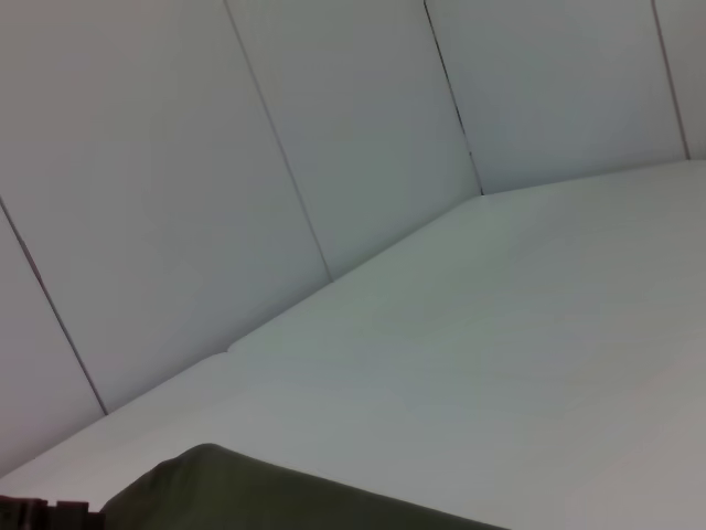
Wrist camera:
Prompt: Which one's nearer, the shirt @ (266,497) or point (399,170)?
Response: shirt @ (266,497)

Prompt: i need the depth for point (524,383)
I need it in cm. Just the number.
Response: 51.6

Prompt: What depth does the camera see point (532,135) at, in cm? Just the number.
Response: 111.4

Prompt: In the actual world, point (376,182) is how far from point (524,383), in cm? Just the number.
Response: 64.5

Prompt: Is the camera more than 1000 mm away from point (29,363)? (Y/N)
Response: N

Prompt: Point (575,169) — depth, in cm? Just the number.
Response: 108.0

